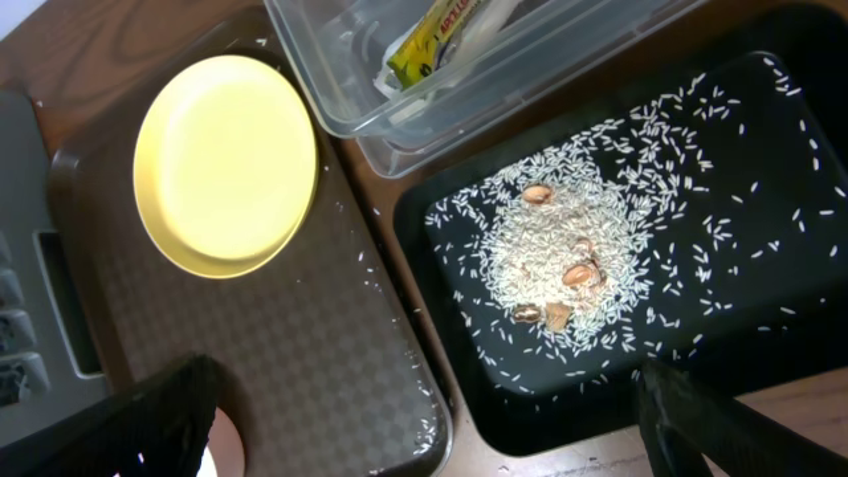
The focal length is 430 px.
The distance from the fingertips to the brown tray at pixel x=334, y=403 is 28 centimetres.
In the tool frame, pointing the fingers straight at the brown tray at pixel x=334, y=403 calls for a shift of 7 centimetres left and 19 centimetres down.
